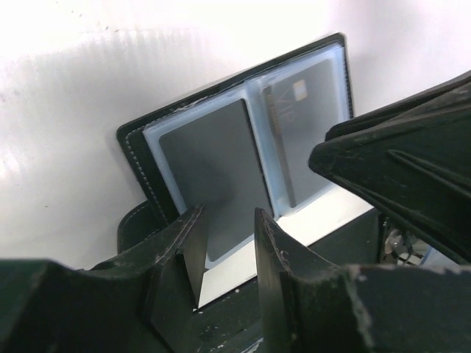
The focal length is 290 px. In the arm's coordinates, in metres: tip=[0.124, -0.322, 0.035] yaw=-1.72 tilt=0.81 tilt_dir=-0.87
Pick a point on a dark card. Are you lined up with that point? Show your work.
Dark card: at (210, 152)
Going straight down, the gripper lands at: (212, 199)
Offset right in the picture ≈ 0.000 m
Offset up in the picture ≈ 0.027 m
Picture right, in the arm's axes = (cos(yaw), sin(yaw)) = (cos(-1.72), sin(-1.72)) = (-0.149, -0.989)
Picture up, in the arm's axes = (-sin(yaw), cos(yaw)) = (0.989, -0.149)
Move = offset right × picture right + offset up × picture up = 0.000 × (-0.149, -0.989) + 0.027 × (0.989, -0.149) = (0.027, -0.004) m
Target = tip + move = (0.124, -0.322) + (0.027, -0.004) = (0.151, -0.326) m
Length of the move = √(0.027² + (-0.004)²) = 0.027 m
Lined up (within 0.02 m)? 0.027 ≥ 0.02, so no
